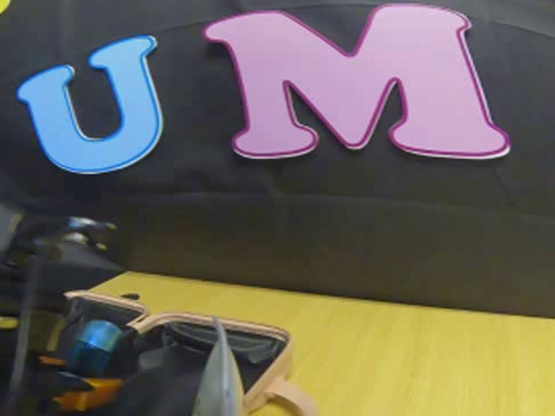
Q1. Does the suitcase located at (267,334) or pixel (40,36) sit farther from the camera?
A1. pixel (40,36)

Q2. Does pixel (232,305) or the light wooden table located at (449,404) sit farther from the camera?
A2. pixel (232,305)

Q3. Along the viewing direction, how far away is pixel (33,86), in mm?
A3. 551 mm

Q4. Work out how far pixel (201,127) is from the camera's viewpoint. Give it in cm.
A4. 53.6 cm

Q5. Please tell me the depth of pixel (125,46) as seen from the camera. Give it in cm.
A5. 52.6 cm

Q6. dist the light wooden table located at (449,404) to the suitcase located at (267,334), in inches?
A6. 9.8 in

